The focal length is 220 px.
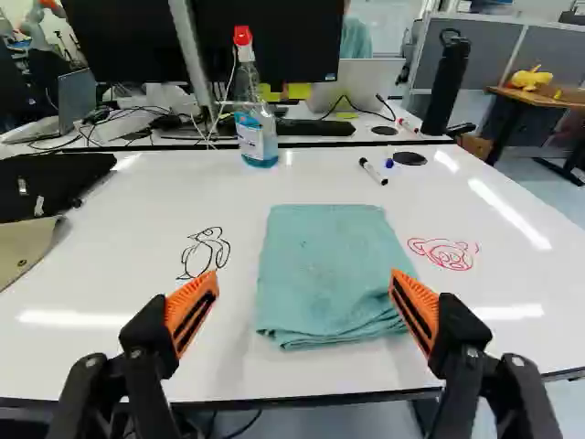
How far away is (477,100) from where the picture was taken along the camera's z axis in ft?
7.400

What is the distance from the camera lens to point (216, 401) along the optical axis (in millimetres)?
190

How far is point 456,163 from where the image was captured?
561 mm

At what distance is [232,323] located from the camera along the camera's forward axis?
0.244 m

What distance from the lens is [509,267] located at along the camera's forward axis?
301 mm

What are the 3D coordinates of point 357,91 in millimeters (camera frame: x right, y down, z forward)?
(230, -544, 865)

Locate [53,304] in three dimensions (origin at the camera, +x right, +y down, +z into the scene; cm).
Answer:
(-30.2, 9.3, 25.7)

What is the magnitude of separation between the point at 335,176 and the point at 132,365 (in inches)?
18.90

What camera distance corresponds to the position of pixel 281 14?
0.520m

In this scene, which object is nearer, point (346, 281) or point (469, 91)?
point (346, 281)

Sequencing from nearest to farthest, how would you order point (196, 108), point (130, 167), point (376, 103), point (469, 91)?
point (130, 167) < point (196, 108) < point (376, 103) < point (469, 91)

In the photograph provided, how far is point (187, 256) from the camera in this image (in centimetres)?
31.9

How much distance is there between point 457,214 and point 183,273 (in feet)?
1.523

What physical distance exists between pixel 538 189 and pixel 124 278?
123.08 inches

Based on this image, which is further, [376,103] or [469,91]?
[469,91]

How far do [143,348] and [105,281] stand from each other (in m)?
0.255

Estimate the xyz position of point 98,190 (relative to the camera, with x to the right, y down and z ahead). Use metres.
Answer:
(-0.430, -0.080, 0.457)

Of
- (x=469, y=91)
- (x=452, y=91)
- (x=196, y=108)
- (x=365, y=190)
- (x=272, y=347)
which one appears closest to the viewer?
(x=272, y=347)

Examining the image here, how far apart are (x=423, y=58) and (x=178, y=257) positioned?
2.314 metres

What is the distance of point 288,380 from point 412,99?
2571mm

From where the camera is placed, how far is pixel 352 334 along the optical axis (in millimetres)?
218

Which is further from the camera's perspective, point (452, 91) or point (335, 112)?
point (335, 112)

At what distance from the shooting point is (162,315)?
118 mm
